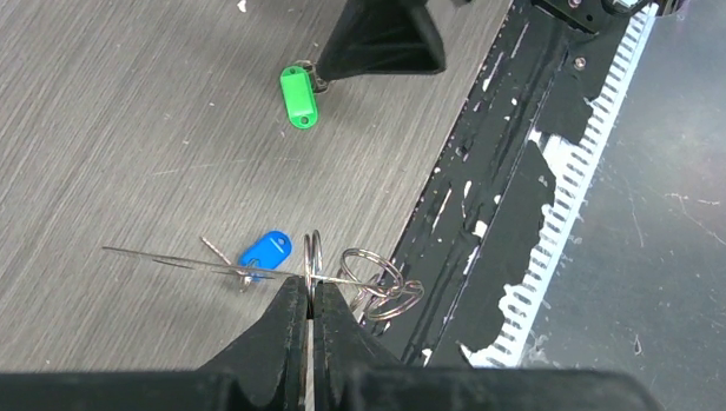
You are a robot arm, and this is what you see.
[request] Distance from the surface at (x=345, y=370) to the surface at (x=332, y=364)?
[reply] About 0.4 centimeters, straight-line.
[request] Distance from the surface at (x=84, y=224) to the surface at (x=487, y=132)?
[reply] About 31.7 centimeters, straight-line.
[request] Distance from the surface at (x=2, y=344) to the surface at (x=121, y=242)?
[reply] About 9.9 centimeters, straight-line.
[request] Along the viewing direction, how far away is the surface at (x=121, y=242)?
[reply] Close to 33.6 centimeters.
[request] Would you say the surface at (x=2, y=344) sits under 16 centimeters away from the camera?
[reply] no
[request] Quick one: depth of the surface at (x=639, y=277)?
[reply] Estimated at 44.9 centimeters.
